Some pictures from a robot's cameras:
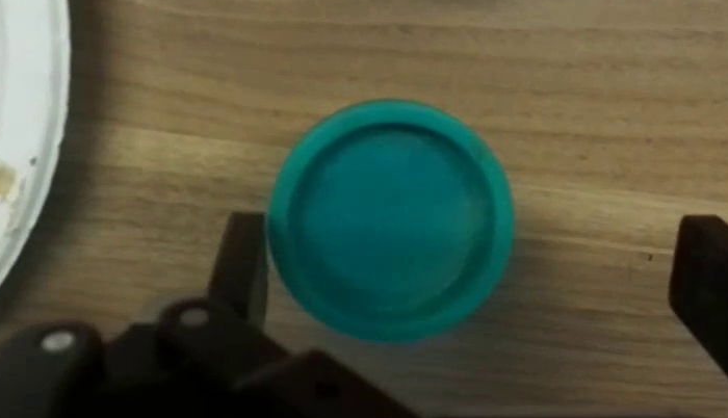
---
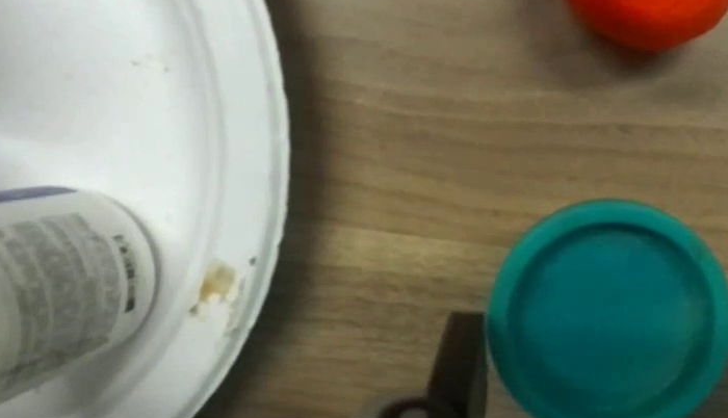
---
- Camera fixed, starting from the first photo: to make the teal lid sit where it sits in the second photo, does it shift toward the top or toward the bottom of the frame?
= toward the bottom
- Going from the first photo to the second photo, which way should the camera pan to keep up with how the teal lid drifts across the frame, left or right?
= right
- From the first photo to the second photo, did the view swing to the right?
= no
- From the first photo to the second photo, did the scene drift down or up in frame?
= down
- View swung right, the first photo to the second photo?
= no
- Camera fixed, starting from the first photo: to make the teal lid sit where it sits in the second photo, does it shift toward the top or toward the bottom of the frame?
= toward the bottom
